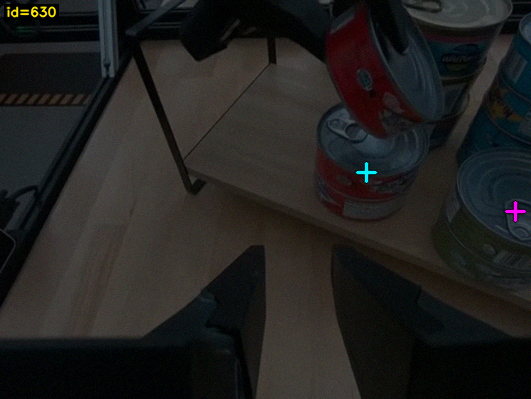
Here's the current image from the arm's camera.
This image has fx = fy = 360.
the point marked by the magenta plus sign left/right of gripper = Right
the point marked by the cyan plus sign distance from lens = 25.8cm
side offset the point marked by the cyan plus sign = Right by 6.5cm
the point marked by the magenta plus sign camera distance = 23.1cm
